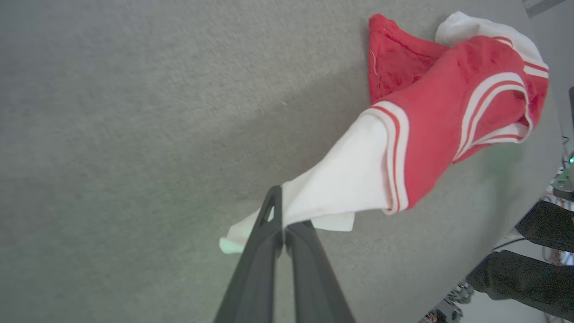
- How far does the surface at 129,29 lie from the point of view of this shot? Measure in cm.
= 16.0
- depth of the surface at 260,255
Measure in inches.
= 2.5
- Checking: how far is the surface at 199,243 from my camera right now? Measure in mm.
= 158
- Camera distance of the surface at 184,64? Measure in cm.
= 16.8
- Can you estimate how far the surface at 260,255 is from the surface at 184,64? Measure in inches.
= 6.3
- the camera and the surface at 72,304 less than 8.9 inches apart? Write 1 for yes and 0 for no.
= 1
